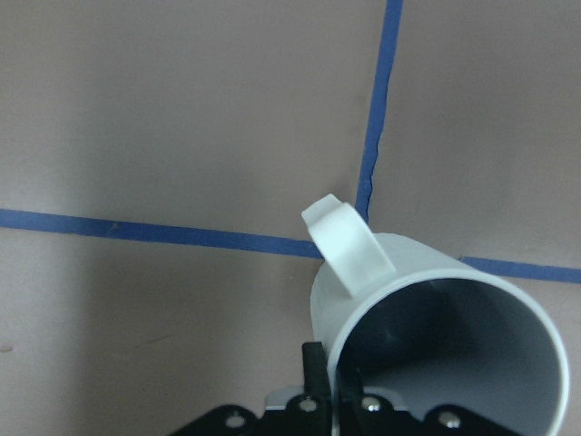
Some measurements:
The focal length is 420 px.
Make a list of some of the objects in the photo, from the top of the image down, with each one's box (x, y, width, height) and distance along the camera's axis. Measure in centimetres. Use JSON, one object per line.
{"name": "blue tape", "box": [355, 0, 48, 223], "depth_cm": 24.3}
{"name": "blue tape", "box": [0, 209, 321, 50], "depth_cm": 22.2}
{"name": "blue tape", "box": [460, 257, 121, 26], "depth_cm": 26.5}

